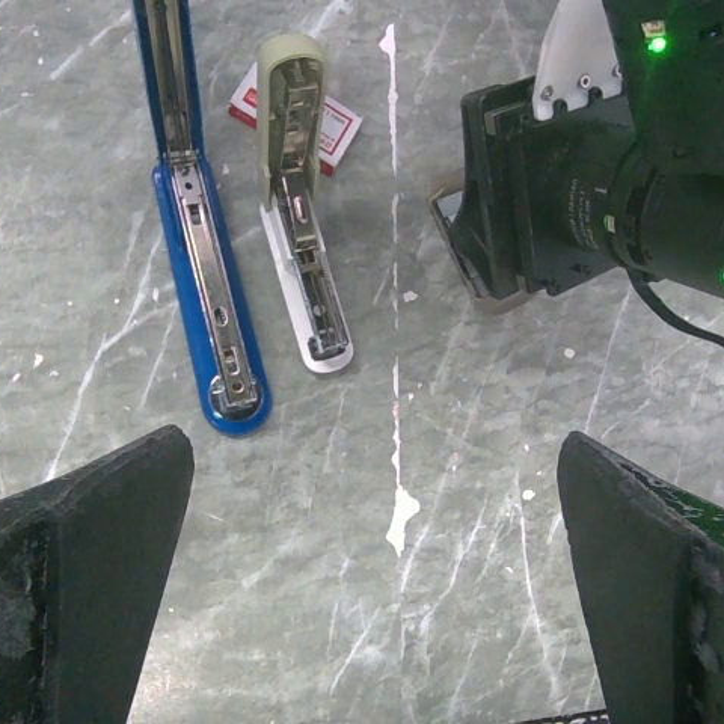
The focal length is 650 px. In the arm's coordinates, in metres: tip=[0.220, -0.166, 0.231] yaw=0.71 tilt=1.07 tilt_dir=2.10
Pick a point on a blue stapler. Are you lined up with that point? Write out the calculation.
Blue stapler: pixel (228, 373)
Spot straight below the gripper: (259, 457)
Offset right in the picture: about -0.020 m
Offset up in the picture: about 0.041 m
Picture right, in the arm's axes = (cos(yaw), sin(yaw)) = (cos(0.71), sin(0.71)) = (0.758, 0.652)
Picture up, in the arm's axes = (-sin(yaw), cos(yaw)) = (-0.652, 0.758)
Move = offset right * picture right + offset up * picture up = -0.020 * (0.758, 0.652) + 0.041 * (-0.652, 0.758) = (-0.042, 0.018) m
Goal = tip + move = (0.220, -0.166) + (-0.042, 0.018) = (0.178, -0.148) m
Length of the move = sqrt((-0.042)^2 + 0.018^2) = 0.046 m
Lined up (within 0.02 m)? 0.046 >= 0.02, so no
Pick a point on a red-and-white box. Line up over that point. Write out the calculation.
Red-and-white box: pixel (340, 124)
Spot straight below the gripper: (259, 457)
Offset right in the picture: about 0.035 m
Offset up in the picture: about 0.191 m
Picture right, in the arm's axes = (cos(yaw), sin(yaw)) = (cos(0.71), sin(0.71)) = (0.758, 0.652)
Picture up, in the arm's axes = (-sin(yaw), cos(yaw)) = (-0.652, 0.758)
Move = offset right * picture right + offset up * picture up = 0.035 * (0.758, 0.652) + 0.191 * (-0.652, 0.758) = (-0.098, 0.168) m
Goal = tip + move = (0.220, -0.166) + (-0.098, 0.168) = (0.122, 0.002) m
Length of the move = sqrt((-0.098)^2 + 0.168^2) = 0.194 m
Lined up before moving (within 0.02 m)? 0.194 >= 0.02, so no
